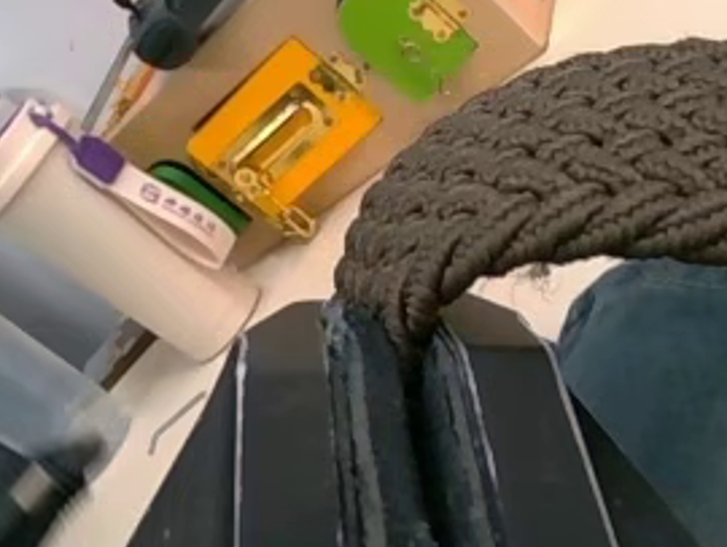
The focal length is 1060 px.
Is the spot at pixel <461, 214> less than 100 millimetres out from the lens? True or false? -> true
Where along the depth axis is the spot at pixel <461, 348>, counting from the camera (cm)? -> 7.5 centimetres
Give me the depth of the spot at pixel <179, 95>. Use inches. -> 24.7 inches
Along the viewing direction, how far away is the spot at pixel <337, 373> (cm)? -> 7.6 centimetres
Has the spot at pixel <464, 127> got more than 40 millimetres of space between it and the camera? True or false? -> true
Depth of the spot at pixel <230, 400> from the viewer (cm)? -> 7.2 centimetres
